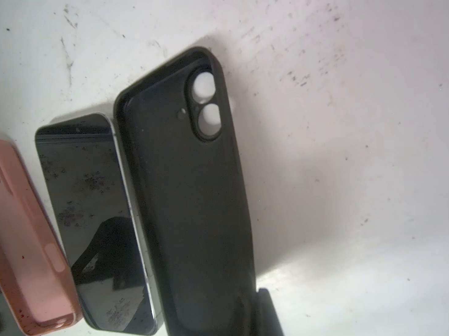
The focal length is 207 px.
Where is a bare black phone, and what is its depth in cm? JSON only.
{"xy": [97, 228], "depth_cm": 15.1}
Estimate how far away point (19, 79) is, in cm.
14.9
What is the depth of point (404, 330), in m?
0.112
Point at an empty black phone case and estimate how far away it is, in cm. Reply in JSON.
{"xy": [182, 206], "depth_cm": 12.9}
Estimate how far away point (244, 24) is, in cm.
10.7
